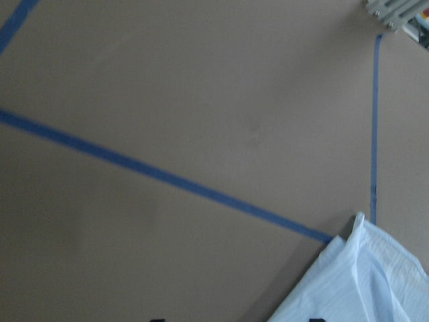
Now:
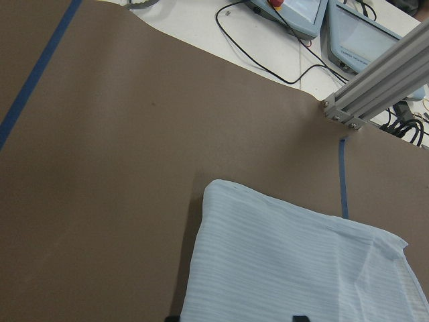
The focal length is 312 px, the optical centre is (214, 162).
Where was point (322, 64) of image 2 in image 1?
out of view
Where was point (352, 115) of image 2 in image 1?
[393, 13]
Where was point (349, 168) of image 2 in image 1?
[382, 63]
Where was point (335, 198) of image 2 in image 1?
[367, 82]
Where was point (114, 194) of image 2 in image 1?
[174, 14]
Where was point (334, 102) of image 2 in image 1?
out of view
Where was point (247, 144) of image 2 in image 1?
[294, 12]
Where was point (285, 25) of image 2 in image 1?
out of view
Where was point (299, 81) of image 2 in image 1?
out of view
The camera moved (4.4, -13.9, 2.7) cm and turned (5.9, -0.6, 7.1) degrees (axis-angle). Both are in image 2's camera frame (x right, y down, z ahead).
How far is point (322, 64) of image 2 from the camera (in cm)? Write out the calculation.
Same point in image 1: out of view, so can't triangulate
Depth by eye ≈ 71.7 cm
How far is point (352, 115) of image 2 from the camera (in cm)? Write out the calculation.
Same point in image 1: (393, 13)
Lens distortion: small
Corrected for the turn = (393, 13) rotated by (-5.9, 0.6, -7.1) degrees = (372, 30)
Shift in y = 30 - 115 = -85 px
Pixels from centre = 30 - 162 = -132 px
Depth = (focal length × move down - pixels from centre × move ahead) / shift = (312 × (-13.9) - (-132) × 2.7) / (-85) = (-4336.8 - (-356.4)) / (-85) = -3980.4 / (-85) = 46.8 cm
